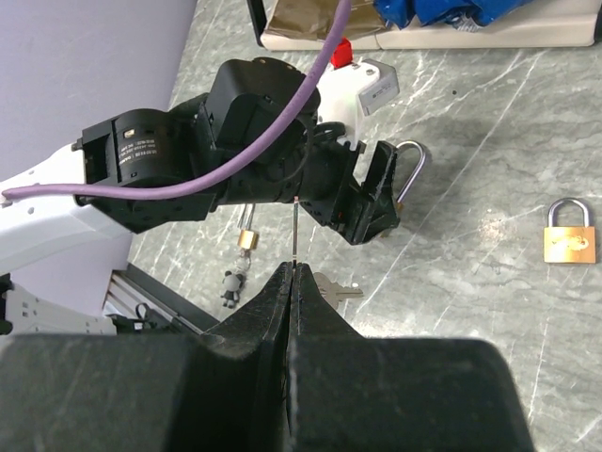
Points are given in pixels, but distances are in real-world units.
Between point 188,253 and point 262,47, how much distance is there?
1.275 feet

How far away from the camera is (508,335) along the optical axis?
0.340m

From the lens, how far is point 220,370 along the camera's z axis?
43mm

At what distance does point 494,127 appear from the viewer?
37.9 cm

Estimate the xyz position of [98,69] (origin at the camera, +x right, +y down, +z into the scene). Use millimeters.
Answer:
(-427, -315, 746)

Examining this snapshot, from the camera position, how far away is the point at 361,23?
46.4 centimetres

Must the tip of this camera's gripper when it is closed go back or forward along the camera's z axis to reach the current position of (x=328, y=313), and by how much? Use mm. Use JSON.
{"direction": "back", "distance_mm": 56}

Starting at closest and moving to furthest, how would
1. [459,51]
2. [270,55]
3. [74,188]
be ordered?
[74,188] → [459,51] → [270,55]

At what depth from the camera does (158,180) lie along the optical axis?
0.790ft

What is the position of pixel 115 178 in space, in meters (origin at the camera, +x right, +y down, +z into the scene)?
(-0.126, -0.030, 0.240)

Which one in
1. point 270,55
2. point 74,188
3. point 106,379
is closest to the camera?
point 106,379

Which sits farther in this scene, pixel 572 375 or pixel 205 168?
pixel 572 375

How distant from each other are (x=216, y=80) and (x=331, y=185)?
0.141 metres

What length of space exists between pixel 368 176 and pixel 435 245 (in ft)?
0.388

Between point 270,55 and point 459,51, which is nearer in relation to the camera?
point 459,51

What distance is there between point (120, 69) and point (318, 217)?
2.153 feet

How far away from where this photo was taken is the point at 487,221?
0.368m

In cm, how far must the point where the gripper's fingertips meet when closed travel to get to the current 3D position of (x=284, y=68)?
16.8

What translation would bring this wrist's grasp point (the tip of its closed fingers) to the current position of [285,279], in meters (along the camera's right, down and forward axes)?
(-0.002, 0.000, -0.027)

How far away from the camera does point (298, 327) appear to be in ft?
0.274

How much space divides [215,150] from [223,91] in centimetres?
3.9

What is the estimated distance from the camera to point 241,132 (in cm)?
25.1

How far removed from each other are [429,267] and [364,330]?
0.350 ft

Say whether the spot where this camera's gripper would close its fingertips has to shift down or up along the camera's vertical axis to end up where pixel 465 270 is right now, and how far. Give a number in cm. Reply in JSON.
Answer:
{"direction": "down", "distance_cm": 2.9}

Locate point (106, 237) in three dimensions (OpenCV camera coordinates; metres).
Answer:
(-0.152, 0.010, 0.278)

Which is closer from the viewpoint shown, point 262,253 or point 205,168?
point 205,168

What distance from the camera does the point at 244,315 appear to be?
91 mm
